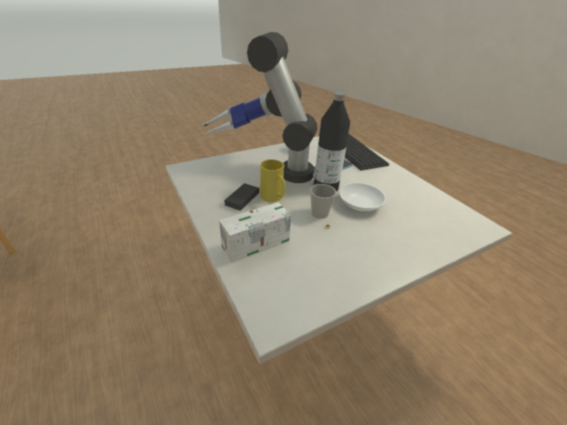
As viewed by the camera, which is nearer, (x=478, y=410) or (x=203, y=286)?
(x=478, y=410)

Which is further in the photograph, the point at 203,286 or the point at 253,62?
the point at 203,286

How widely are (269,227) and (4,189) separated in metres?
2.171

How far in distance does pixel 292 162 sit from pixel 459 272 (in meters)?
1.135

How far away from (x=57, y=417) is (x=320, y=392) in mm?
870

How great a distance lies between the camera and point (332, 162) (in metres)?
0.965

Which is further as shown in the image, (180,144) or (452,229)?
(180,144)

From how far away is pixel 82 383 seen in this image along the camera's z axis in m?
1.096

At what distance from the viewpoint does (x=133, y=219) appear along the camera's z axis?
6.022 feet

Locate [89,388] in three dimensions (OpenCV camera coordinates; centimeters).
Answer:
(-67.7, 61.2, 108.6)

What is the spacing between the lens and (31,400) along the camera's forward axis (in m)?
1.047

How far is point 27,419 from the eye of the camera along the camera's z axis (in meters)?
1.004

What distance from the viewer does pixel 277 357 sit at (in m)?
1.204

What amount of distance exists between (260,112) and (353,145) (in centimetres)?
46.6

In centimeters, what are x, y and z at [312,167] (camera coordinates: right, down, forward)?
(10.2, -15.8, 110.1)

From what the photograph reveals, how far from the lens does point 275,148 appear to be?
129.5 cm

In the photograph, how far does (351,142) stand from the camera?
52.75 inches
